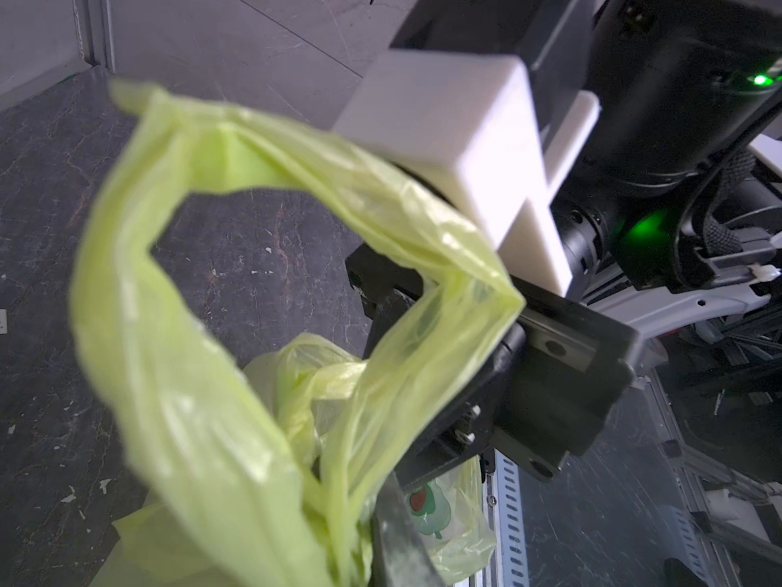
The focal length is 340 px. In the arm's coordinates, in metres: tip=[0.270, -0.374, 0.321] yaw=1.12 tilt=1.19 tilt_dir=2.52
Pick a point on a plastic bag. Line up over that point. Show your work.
Plastic bag: pixel (277, 525)
Going straight down, the gripper lands at: (222, 550)
Gap right in the image ≈ -0.025 m (measured parallel to the ground, though from here the point appears right of the landing spot)
Gap up in the image ≈ -0.014 m (measured parallel to the ground, though from here the point appears above the landing spot)
Image right, in the arm's axes = (cos(yaw), sin(yaw)) = (cos(1.12), sin(1.12)) = (0.436, 0.900)
Image up, in the arm's axes = (-sin(yaw), cos(yaw)) = (-0.900, 0.436)
Move = gap right * image right + gap up * image up = -0.025 * (0.436, 0.900) + (-0.014) * (-0.900, 0.436) = (0.002, -0.029) m
Target = tip + move = (0.270, -0.374) + (0.002, -0.029) = (0.272, -0.403) m
Length of the move = sqrt(0.002^2 + (-0.029)^2) = 0.029 m
Lined up to begin with (within 0.02 m)? 0.029 >= 0.02, so no
